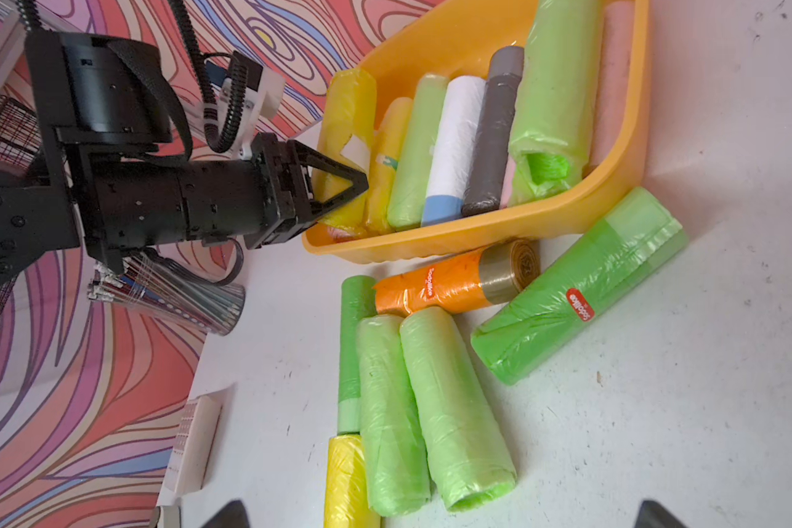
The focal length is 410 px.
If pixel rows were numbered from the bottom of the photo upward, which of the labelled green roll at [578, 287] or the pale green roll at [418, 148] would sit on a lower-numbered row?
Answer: the labelled green roll
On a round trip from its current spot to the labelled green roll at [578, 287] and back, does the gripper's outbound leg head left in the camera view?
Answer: no
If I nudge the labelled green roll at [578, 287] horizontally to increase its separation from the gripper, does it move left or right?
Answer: right
